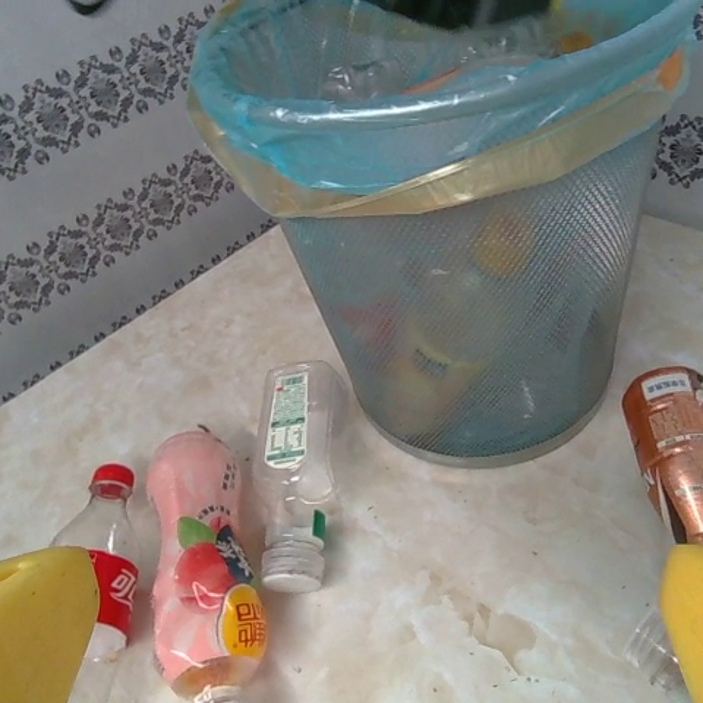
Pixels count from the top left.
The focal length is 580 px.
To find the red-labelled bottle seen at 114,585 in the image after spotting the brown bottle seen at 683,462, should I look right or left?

Left

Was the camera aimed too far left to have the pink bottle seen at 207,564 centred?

No

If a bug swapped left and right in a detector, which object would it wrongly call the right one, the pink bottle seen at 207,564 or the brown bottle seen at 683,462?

The pink bottle

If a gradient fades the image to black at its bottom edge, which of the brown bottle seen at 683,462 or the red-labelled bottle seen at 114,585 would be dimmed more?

The red-labelled bottle

